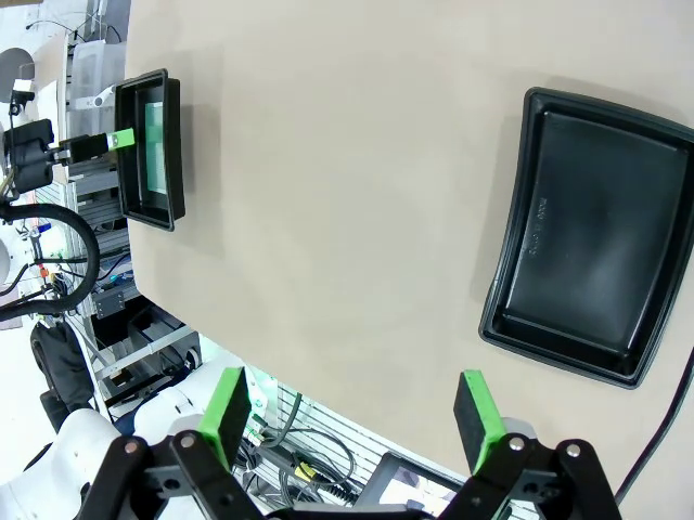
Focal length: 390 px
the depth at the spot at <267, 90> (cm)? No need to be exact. 37 cm.
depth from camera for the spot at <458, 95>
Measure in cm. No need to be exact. 27 cm.
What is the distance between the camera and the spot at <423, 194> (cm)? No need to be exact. 31 cm.
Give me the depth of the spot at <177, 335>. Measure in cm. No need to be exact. 200 cm.
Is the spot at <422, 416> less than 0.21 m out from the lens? No.
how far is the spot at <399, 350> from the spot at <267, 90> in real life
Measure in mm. 297 mm.
